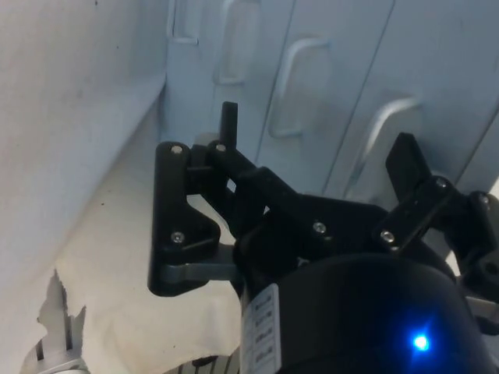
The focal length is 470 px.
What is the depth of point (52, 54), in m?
0.417
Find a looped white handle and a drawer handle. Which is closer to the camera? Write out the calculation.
Looped white handle: pixel (181, 39), depth ≈ 41.1 cm
Drawer handle: pixel (239, 27), depth ≈ 34.8 cm
Comparison: 34.8 < 41.1
Closer to the camera: drawer handle
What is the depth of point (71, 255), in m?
0.570
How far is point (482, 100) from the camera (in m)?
0.210
